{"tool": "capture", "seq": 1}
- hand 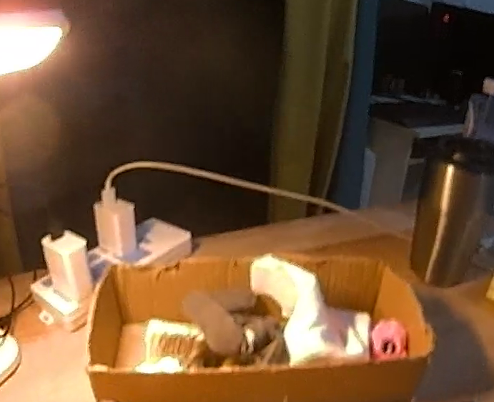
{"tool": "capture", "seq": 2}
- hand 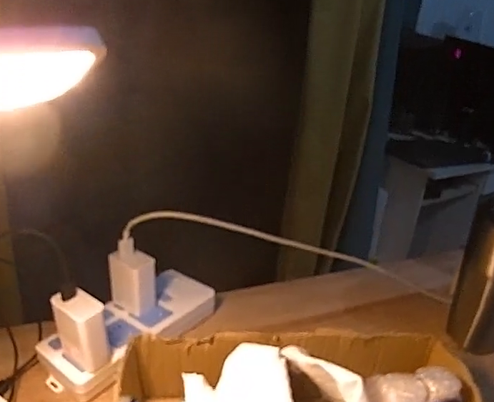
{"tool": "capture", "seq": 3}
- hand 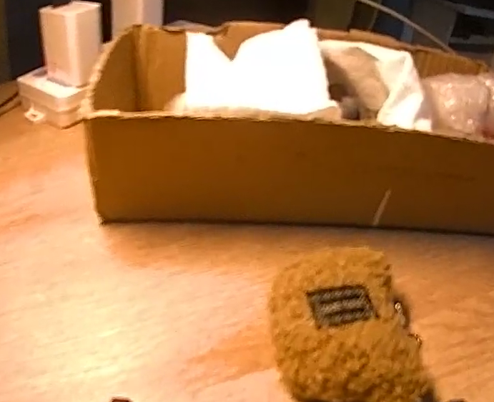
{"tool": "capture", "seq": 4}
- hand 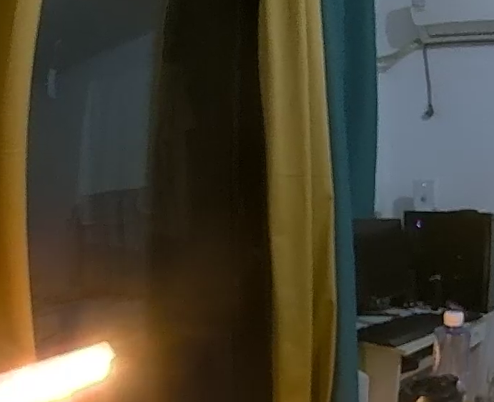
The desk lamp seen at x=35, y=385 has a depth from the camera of 269mm.
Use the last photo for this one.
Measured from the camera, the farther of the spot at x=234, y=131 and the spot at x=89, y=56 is the spot at x=234, y=131.
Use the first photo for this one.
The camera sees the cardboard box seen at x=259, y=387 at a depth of 287mm.
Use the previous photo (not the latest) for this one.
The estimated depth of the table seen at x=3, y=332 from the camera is 165mm.
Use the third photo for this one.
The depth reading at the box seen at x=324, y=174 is 202mm.
